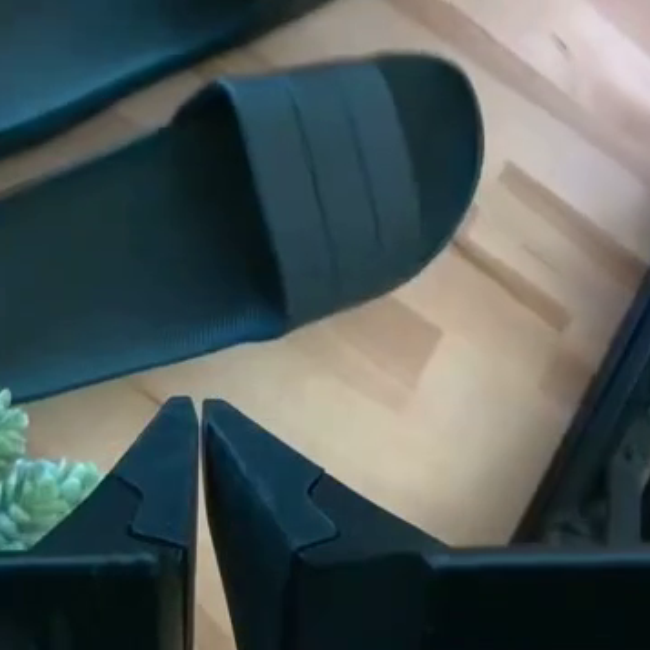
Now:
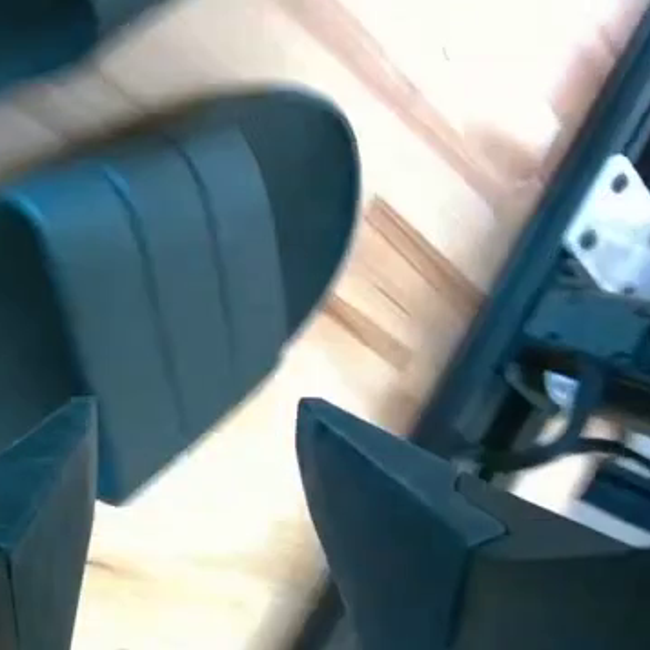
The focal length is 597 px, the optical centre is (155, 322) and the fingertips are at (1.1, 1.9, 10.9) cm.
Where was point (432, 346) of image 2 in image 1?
[593, 311]
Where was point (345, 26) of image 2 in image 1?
[462, 23]
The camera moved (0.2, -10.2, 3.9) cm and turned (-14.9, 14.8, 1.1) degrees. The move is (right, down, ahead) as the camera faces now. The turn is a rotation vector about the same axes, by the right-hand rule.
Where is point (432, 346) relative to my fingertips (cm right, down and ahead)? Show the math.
Match in image 1: (593, 311)
Lens distortion: small
Corrected for the turn = (593, 311) rotated by (14.9, -14.8, -1.1) degrees = (399, 157)
Disparity in y = 157 - 346 = -189 px
Pixels from centre = 157 - 322 = -165 px
Depth = (focal length × move down - pixels from centre × move ahead) / disparity = (597 × (-10.2) - (-165) × 3.9) / (-189) = (-6089.4 - (-643.5)) / (-189) = -5445.9 / (-189) = 28.8 cm
Right of the camera = (x - centre x) × depth / focal length = (432 - 155) × 28.8 / 597 = 13.4 cm
Down from the camera = (y - centre y) × depth / focal length = (346 - 322) × 28.8 / 597 = 1.2 cm
Offset = (right, down, depth) - fingertips = (13.4, 1.2, 28.8) - (1.1, 1.9, 10.9) = (12.3, -0.7, 17.9) cm
Between the fingers? no
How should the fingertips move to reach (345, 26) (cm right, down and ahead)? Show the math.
Match in image 1: (462, 23)
Lens distortion: small
Corrected for the turn = (462, 23) rotated by (14.9, -14.8, -1.1) degrees = (314, -166)
Disparity in y = -166 - 26 = -192 px
Pixels from centre = -166 - 322 = -488 px
Depth = (focal length × move down - pixels from centre × move ahead) / disparity = (597 × (-10.2) - (-488) × 3.9) / (-192) = (-6089.4 - (-1903.2)) / (-192) = -4186.2 / (-192) = 21.8 cm
Right of the camera = (x - centre x) × depth / focal length = (345 - 155) × 21.8 / 597 = 6.9 cm
Down from the camera = (y - centre y) × depth / focal length = (26 - 322) × 21.8 / 597 = -10.8 cm
Offset = (right, down, depth) - fingertips = (6.9, -10.8, 21.8) - (1.1, 1.9, 10.9) = (5.8, -12.7, 10.9) cm
Between the fingers? no
